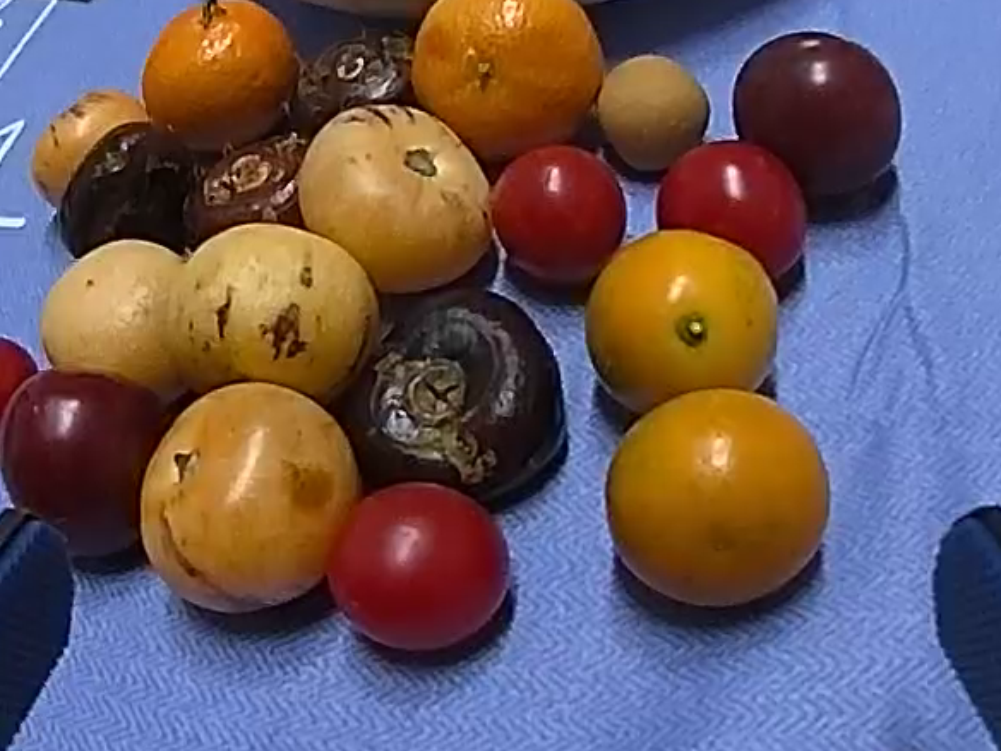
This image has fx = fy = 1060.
<question>Is the breadth of the red tomato seen at 415,571 smaller than 1.3 centimeters?</question>
<answer>nope</answer>
<question>In this picture, how far from the camera is the red tomato seen at 415,571?</question>
<answer>Approximately 16.9 centimeters.</answer>
